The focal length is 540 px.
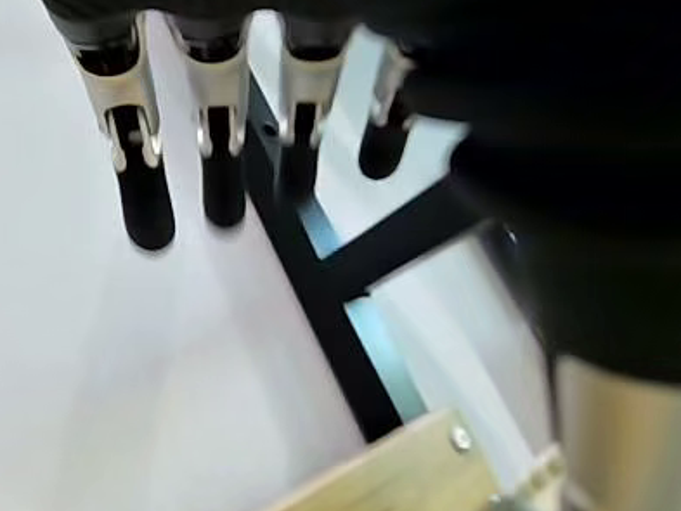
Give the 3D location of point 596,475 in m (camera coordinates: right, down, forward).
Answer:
(0.033, 0.029, 0.073)

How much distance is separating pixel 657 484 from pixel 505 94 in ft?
0.171

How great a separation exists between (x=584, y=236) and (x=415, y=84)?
0.025 metres

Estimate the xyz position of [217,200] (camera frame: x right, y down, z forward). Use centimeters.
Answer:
(-4.4, -2.0, 19.1)

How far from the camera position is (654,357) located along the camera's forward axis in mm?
72

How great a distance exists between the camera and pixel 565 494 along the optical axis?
0.279 feet

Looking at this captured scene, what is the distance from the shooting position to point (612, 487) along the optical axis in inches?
2.84

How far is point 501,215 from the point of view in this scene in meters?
0.065

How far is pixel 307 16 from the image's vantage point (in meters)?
0.077

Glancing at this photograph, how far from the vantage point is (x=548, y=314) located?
0.076 m

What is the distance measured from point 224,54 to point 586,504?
4.63 inches

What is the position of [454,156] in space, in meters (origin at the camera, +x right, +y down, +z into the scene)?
(0.014, -0.012, 0.066)

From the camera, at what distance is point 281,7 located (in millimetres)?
74

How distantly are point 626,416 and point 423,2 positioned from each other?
54 mm

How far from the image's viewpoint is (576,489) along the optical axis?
80 millimetres

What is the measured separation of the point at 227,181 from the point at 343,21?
11.0cm

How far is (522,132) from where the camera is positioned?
57 millimetres
